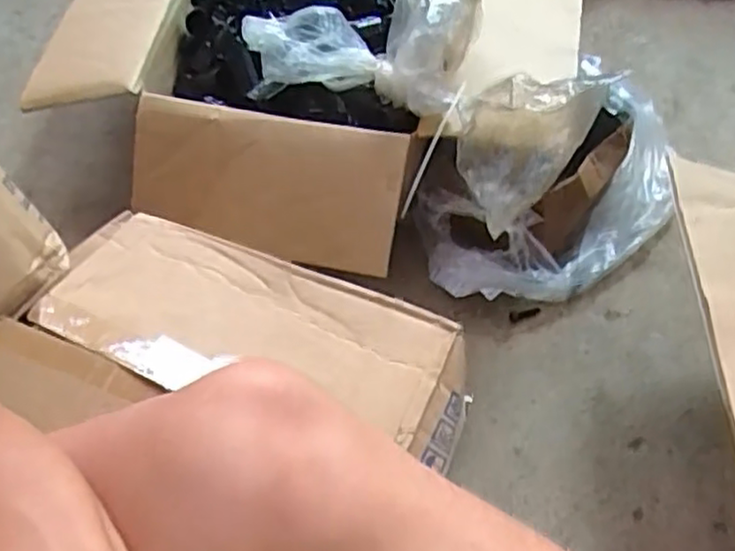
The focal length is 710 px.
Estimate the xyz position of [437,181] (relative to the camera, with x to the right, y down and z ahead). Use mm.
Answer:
(69, -91, 680)

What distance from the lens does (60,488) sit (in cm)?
33.2

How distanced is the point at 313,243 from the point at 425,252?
148 millimetres

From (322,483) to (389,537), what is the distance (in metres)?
0.047

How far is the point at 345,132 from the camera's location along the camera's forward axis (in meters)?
0.648

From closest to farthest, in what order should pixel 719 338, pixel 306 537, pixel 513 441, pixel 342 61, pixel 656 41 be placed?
1. pixel 306 537
2. pixel 719 338
3. pixel 513 441
4. pixel 342 61
5. pixel 656 41

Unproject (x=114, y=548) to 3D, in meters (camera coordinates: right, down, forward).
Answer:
(-0.116, 0.125, 0.330)

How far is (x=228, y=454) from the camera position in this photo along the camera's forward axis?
358 mm

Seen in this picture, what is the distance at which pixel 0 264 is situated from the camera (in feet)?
1.746

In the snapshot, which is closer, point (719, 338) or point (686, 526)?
point (719, 338)

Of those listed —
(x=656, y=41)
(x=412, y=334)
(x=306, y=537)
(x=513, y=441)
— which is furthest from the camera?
(x=656, y=41)

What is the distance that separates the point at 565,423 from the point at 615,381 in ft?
0.210

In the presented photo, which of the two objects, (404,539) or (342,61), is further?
(342,61)

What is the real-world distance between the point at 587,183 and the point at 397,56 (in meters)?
0.218

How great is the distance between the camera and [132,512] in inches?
14.09

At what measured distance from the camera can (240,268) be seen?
22.94 inches

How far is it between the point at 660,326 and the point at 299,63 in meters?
0.419

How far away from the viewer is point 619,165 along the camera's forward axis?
2.273 feet

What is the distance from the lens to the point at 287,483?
36.3 cm

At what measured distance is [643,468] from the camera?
0.589m

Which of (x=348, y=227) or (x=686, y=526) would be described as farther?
(x=348, y=227)

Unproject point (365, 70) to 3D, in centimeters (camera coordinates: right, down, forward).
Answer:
(-0.1, -19.5, 66.7)

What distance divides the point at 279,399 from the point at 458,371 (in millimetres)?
177
